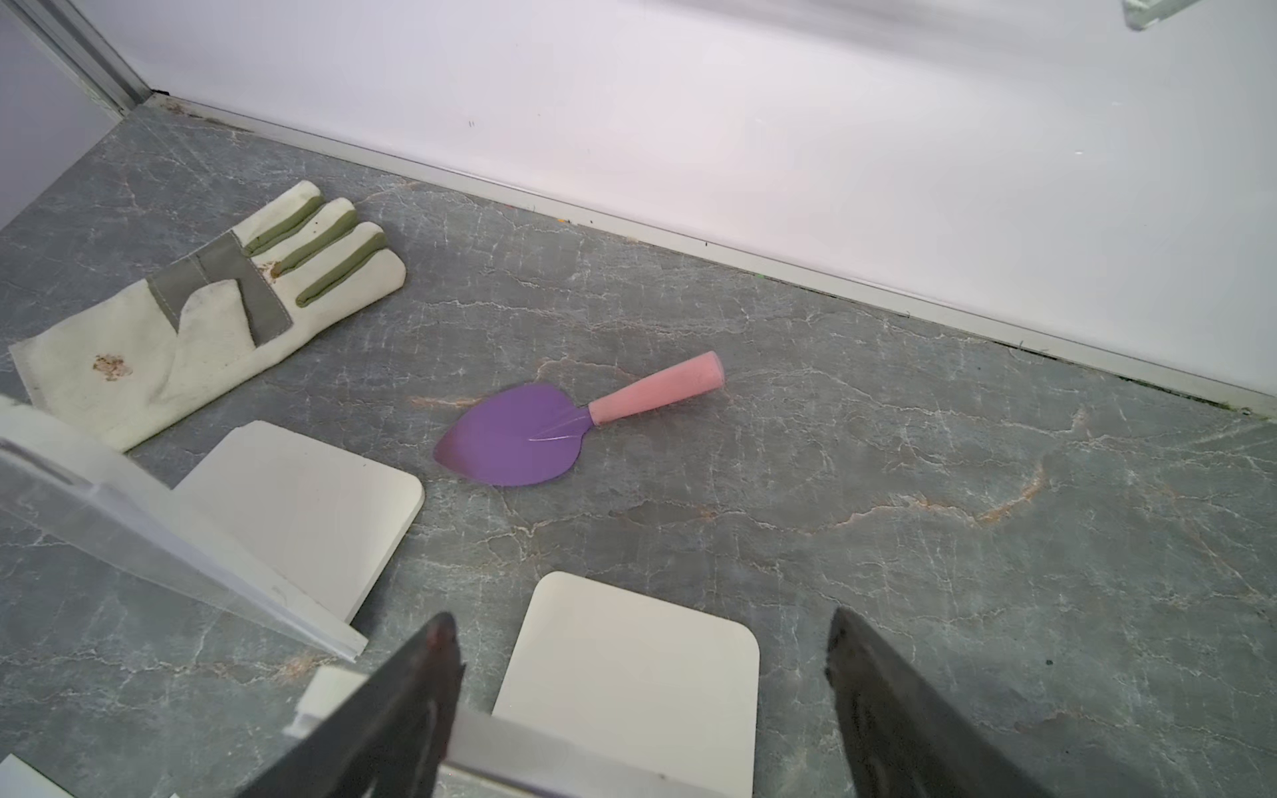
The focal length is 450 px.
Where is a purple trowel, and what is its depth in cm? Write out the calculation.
Pixel: (512, 444)
Endpoints: (437, 460), (724, 378)
Apparent size = √((724 - 437)² + (460 - 378)²) = 298 px
True size ≈ 20.8 cm
Distance = focal length × true size / apparent size = 450 × 20.8 / 298 = 31.4 cm
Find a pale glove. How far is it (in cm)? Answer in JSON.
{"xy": [201, 325], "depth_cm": 34.4}
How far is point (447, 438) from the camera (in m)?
0.313
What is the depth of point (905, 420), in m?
0.363
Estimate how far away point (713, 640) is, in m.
0.289
